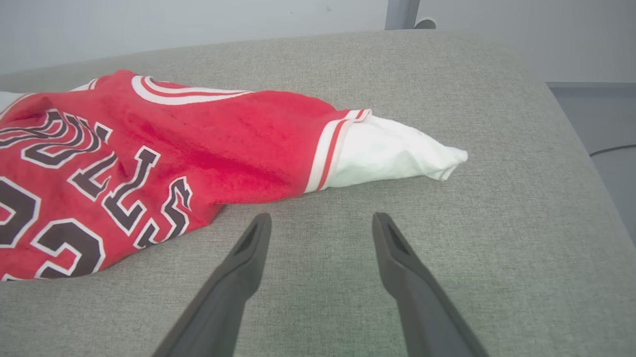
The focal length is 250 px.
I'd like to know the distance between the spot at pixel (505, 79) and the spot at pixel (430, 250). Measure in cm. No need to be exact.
21 centimeters
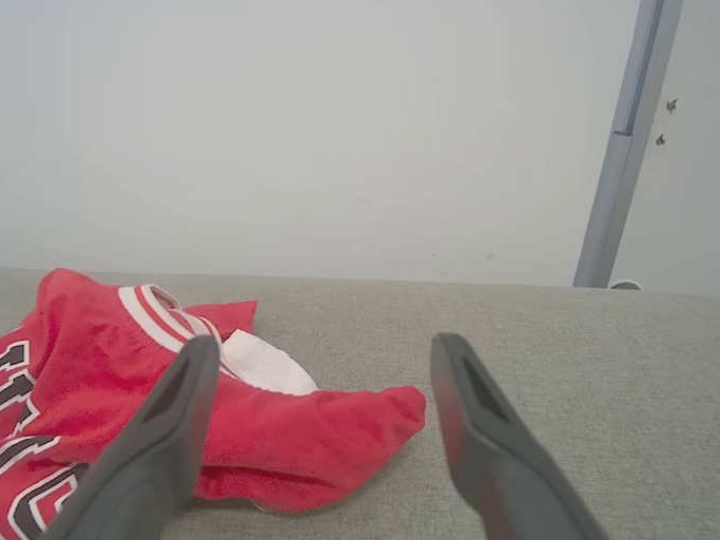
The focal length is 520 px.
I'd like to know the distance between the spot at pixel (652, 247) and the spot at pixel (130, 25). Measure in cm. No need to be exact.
67 centimeters
